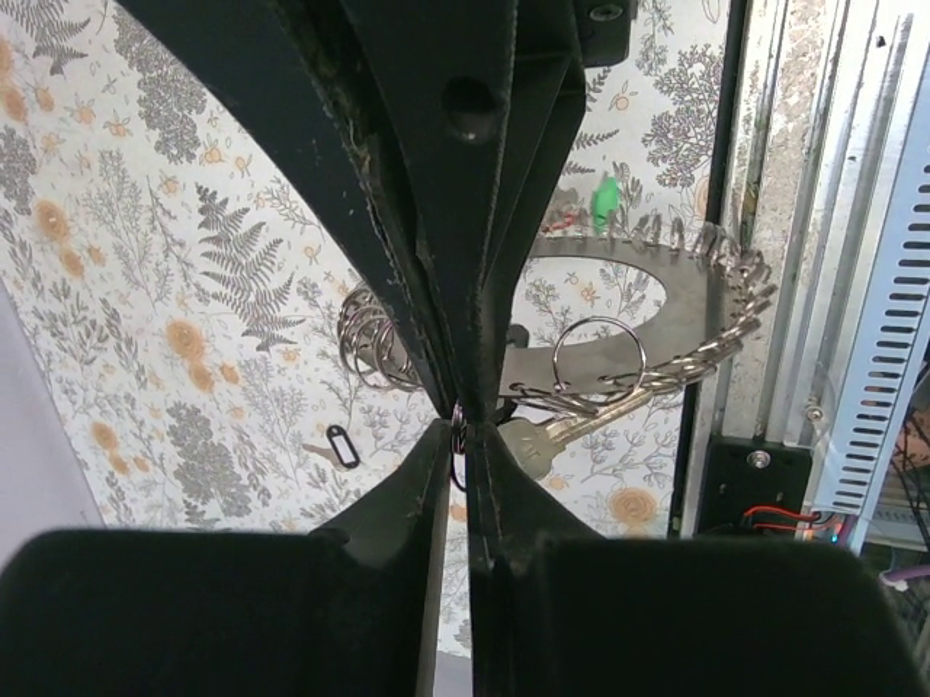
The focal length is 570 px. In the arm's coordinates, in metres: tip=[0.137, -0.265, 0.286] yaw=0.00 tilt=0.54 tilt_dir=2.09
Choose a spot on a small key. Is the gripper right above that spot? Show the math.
Small key: pixel (525, 434)
Spot straight below the gripper: (574, 229)
Error right in the picture ≈ 0.017 m, after correcting for the viewing angle (in raw pixels, the point is left of the landing spot)
Error up in the picture ≈ -0.004 m
Picture right, in the arm's axes = (cos(yaw), sin(yaw)) = (cos(0.00), sin(0.00)) = (1.000, 0.000)
Picture up, in the arm's axes = (-sin(yaw), cos(yaw)) = (0.000, 1.000)
Move = error right × picture right + error up × picture up = 0.017 × (1.000, 0.000) + (-0.004) × (0.000, 1.000) = (0.017, -0.004) m
New position = tip + move = (0.137, -0.265) + (0.017, -0.004) = (0.154, -0.269) m
Length of the move = √(0.017² + (-0.004)²) = 0.017 m
Lined up (within 0.02 m)? 0.017 < 0.02, so yes
